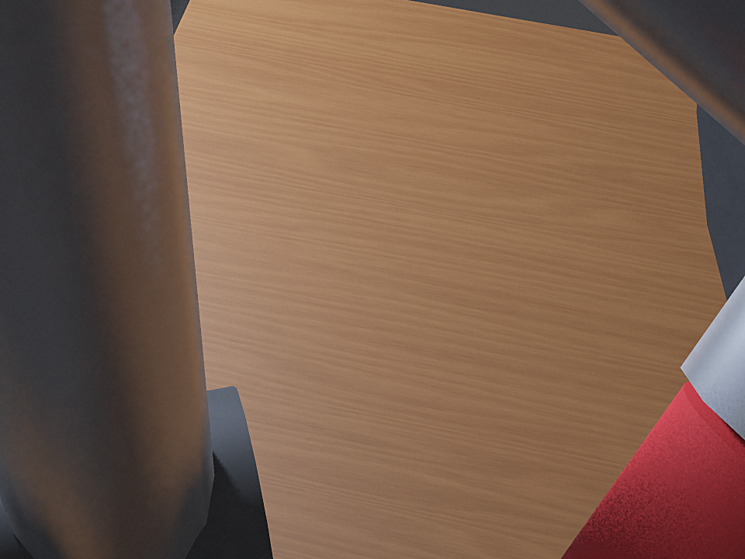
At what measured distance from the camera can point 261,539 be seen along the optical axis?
61.2 centimetres

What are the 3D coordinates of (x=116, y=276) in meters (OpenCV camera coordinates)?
(-0.066, -0.001, 0.431)

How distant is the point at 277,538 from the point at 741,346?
0.52m

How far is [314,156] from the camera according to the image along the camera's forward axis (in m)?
0.93

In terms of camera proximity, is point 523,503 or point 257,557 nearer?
point 257,557

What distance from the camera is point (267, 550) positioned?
0.61 m

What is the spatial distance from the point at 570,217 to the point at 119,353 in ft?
1.57

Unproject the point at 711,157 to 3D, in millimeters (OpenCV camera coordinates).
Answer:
(63, -23, 316)

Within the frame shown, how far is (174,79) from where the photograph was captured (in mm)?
412

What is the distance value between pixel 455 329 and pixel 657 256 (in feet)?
0.39

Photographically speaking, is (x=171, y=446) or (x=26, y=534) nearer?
(x=171, y=446)

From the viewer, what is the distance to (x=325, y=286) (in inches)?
34.40

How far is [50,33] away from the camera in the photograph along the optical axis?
34.5 centimetres

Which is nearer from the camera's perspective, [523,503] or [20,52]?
[20,52]

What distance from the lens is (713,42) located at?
24.7 cm

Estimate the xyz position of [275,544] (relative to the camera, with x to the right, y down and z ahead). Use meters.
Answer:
(-0.045, 0.122, 0.778)

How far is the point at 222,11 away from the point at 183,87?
67 millimetres

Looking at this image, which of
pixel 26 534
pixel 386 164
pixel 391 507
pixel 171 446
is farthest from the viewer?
pixel 386 164

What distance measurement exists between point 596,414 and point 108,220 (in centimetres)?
45.8

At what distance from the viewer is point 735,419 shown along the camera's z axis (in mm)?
276

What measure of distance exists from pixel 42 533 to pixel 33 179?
8.47 inches

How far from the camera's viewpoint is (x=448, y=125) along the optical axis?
0.95m

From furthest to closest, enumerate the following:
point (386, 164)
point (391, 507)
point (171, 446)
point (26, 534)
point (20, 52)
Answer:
1. point (386, 164)
2. point (391, 507)
3. point (26, 534)
4. point (171, 446)
5. point (20, 52)
